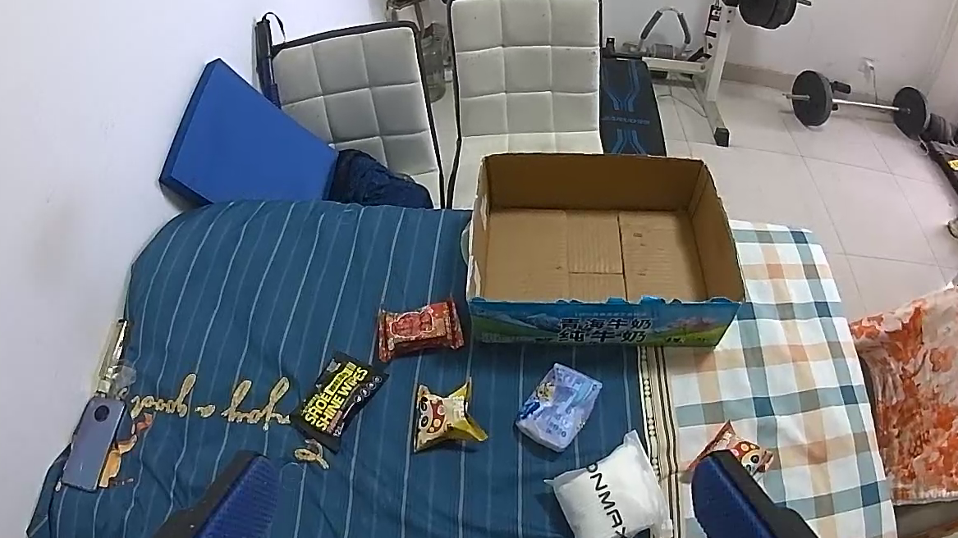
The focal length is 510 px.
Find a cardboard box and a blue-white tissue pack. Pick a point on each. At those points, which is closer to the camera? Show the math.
Cardboard box: pixel (587, 248), depth ≈ 73.4 cm
Blue-white tissue pack: pixel (560, 404), depth ≈ 56.4 cm
Comparison: 56.4 < 73.4
Answer: blue-white tissue pack
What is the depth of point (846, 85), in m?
2.009
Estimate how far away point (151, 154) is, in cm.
73.6
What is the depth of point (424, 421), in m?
0.581
